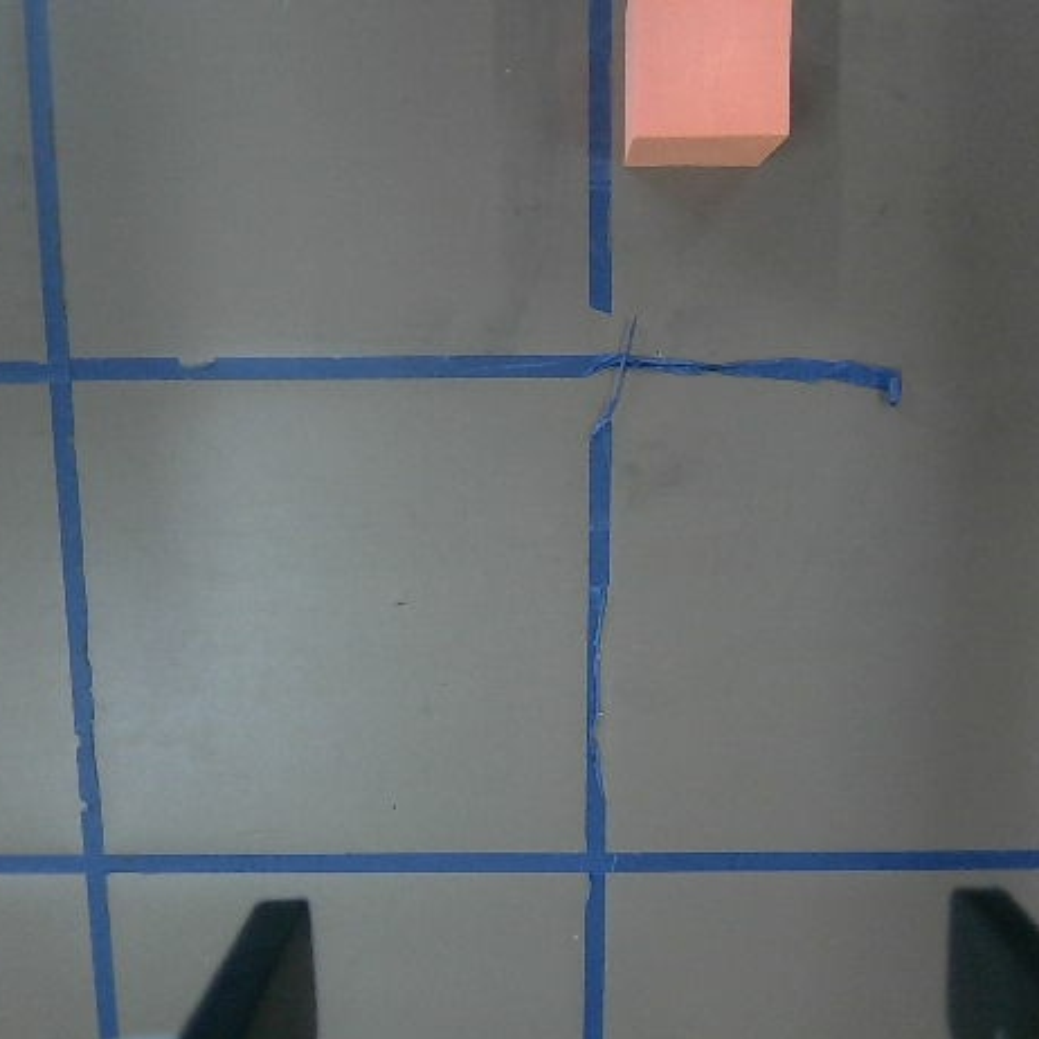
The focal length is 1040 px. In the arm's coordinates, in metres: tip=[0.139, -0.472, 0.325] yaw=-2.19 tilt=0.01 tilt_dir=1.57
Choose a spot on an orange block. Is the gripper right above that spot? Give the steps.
Orange block: at (709, 61)
Spot straight below the gripper: (583, 592)
Error right in the picture ≈ 0.048 m
Error up in the picture ≈ 0.213 m
Picture right, in the arm's axes = (cos(yaw), sin(yaw)) = (cos(-2.19), sin(-2.19)) = (-0.580, -0.814)
Picture up, in the arm's axes = (-sin(yaw), cos(yaw)) = (0.814, -0.580)
Move = error right × picture right + error up × picture up = 0.048 × (-0.580, -0.814) + 0.213 × (0.814, -0.580) = (0.146, -0.163) m
Goal = tip + move = (0.139, -0.472) + (0.146, -0.163) = (0.285, -0.635) m
Distance to move = √(0.146² + (-0.163)²) = 0.219 m
Lined up (within 0.02 m)? 0.219 ≥ 0.02, so no
